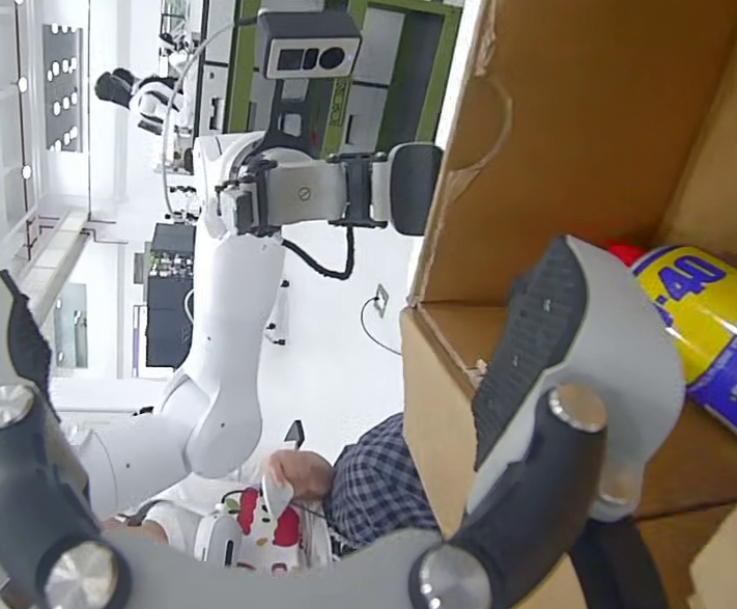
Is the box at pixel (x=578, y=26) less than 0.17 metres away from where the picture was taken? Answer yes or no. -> no
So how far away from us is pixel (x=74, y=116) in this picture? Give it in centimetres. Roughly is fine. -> Around 547 centimetres.
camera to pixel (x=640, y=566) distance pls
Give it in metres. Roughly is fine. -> 0.09 metres, roughly.
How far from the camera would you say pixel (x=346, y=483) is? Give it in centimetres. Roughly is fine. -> Its depth is about 88 centimetres.
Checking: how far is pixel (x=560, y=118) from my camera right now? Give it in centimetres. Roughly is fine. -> 26 centimetres from the camera.
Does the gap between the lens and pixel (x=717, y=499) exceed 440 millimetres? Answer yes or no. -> no
